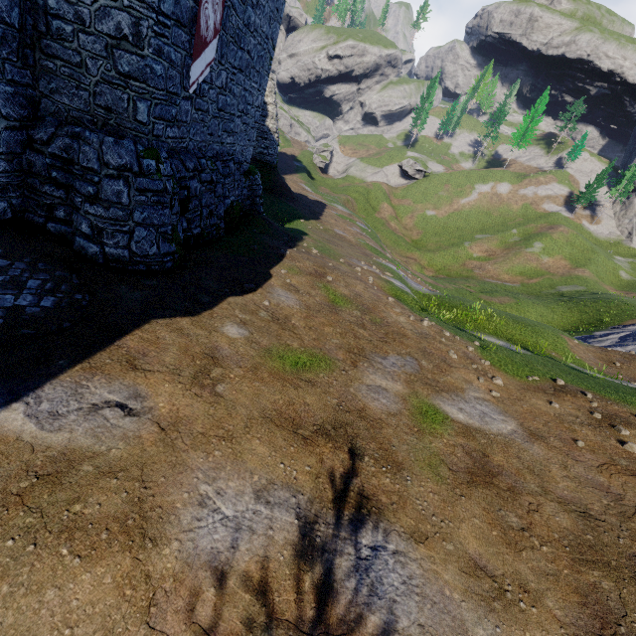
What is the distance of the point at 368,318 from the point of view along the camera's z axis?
416 inches

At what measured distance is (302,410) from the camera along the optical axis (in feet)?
20.0

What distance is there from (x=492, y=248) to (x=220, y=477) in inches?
2492

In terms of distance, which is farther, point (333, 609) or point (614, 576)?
point (614, 576)

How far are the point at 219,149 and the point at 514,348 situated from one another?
14.9m

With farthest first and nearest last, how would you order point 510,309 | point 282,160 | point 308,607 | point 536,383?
point 282,160
point 510,309
point 536,383
point 308,607

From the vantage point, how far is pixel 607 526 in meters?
5.57

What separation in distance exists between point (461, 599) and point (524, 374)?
329 inches

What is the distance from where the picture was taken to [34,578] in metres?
3.00

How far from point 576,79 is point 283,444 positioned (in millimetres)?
110419

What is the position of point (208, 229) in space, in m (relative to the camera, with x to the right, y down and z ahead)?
(-4.04, -3.27, 11.70)

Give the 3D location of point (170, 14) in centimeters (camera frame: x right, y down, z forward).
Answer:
(-333, -685, 717)

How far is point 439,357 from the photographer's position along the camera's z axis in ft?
32.6

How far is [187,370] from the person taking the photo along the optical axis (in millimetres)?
5848

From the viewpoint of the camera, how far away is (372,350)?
8.91m

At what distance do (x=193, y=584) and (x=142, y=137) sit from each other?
9.20m

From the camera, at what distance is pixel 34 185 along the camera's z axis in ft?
26.4

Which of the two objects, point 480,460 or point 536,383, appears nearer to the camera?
point 480,460

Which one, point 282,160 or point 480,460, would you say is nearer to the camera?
point 480,460

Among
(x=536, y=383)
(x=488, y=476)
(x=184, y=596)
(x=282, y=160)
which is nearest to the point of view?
(x=184, y=596)

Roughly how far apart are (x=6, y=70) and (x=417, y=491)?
1196cm

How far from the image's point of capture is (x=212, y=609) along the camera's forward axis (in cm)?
335

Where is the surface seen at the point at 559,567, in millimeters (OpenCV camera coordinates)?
(3674, 3795, 4828)
